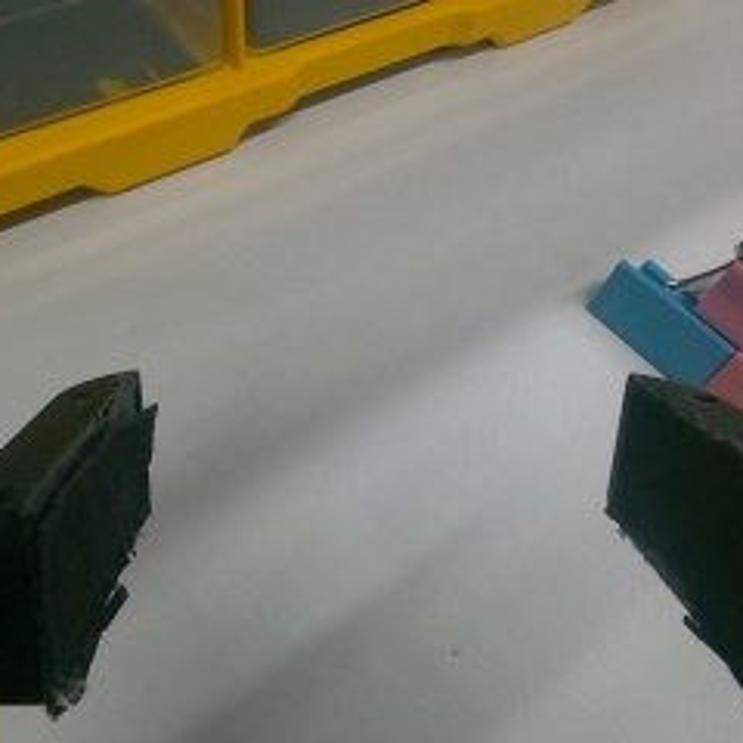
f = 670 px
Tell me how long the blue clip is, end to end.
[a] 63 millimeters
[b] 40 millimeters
[b]

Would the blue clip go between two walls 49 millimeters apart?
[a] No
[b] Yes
[b]

